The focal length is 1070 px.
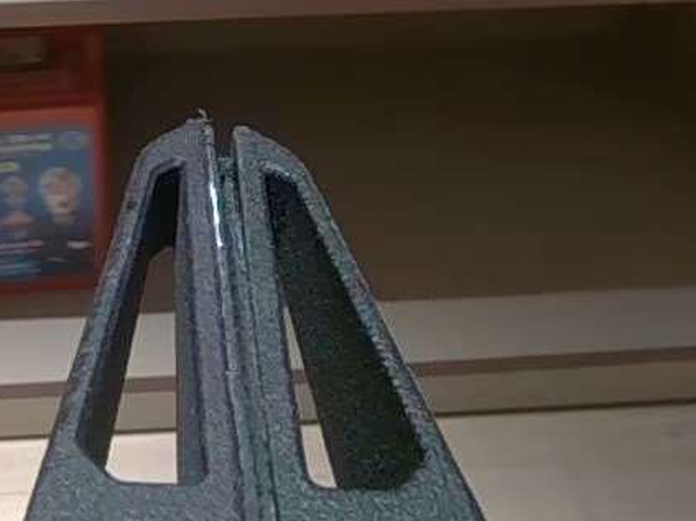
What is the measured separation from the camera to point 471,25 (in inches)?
50.39

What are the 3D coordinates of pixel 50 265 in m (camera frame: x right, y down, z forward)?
(-0.259, 0.004, 0.911)

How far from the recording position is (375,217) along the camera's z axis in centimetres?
106.0

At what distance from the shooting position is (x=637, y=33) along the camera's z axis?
131.8cm

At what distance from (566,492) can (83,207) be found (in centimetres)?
46.6

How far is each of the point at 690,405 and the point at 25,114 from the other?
0.640 meters

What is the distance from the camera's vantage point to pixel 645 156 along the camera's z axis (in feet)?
3.855

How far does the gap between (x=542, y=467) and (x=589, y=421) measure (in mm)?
76

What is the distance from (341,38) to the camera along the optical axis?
1.250 meters

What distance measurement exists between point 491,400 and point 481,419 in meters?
0.022

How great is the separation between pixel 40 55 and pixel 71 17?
234mm

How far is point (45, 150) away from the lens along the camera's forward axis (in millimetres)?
838

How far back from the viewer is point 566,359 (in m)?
0.964

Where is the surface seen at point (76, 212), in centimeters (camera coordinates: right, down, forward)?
(-22.9, -4.1, 88.3)

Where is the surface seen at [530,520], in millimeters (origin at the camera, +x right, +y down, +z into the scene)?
(141, 208, 922)

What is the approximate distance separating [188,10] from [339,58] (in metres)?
0.593

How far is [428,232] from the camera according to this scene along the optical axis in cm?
105.4

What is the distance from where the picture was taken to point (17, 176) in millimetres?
846
